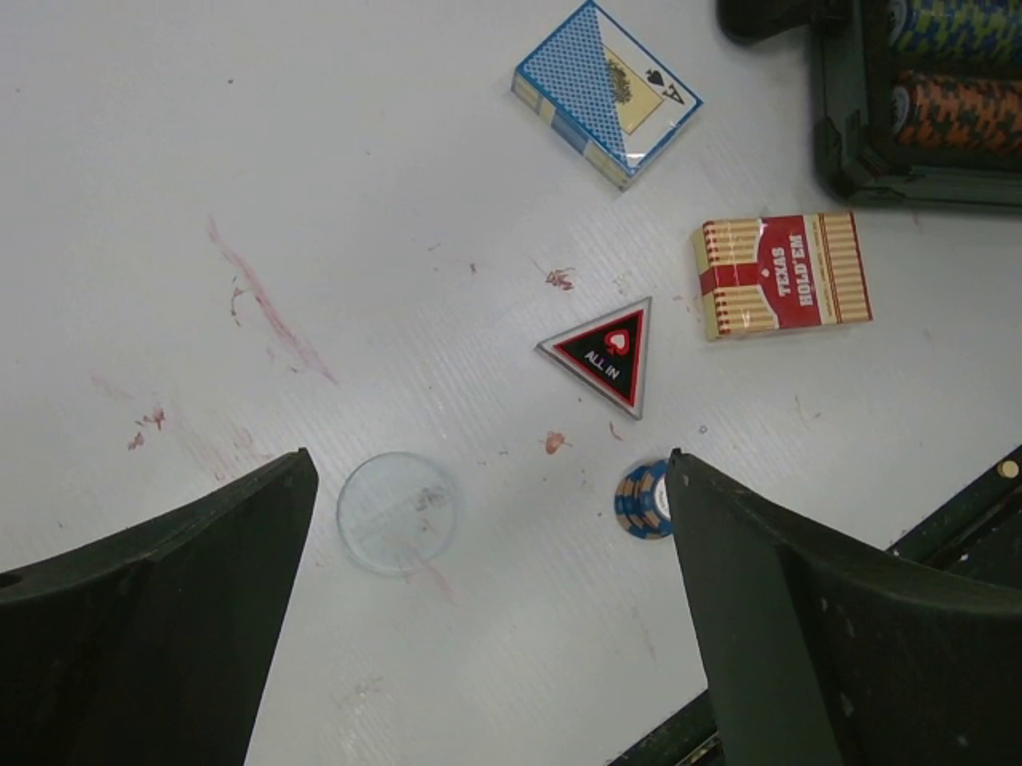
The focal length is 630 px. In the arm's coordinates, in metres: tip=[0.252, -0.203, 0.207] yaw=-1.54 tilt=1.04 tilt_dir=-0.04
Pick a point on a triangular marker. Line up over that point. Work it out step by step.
Triangular marker: pixel (601, 351)
Going straight down, the gripper lands at: (463, 481)
Offset right in the picture ~ 0.074 m
Offset up in the picture ~ 0.070 m
Picture right, in the arm's axes = (cos(yaw), sin(yaw)) = (cos(-1.54), sin(-1.54)) = (0.031, -1.000)
Picture up, in the arm's axes = (-sin(yaw), cos(yaw)) = (1.000, 0.031)
Move = offset right * picture right + offset up * picture up = 0.074 * (0.031, -1.000) + 0.070 * (1.000, 0.031) = (0.072, -0.072) m
Goal = tip + move = (0.252, -0.203) + (0.072, -0.072) = (0.324, -0.275) m
Length of the move = sqrt(0.072**2 + (-0.072)**2) = 0.102 m
Lined up already (within 0.02 m)? 0.102 >= 0.02, so no
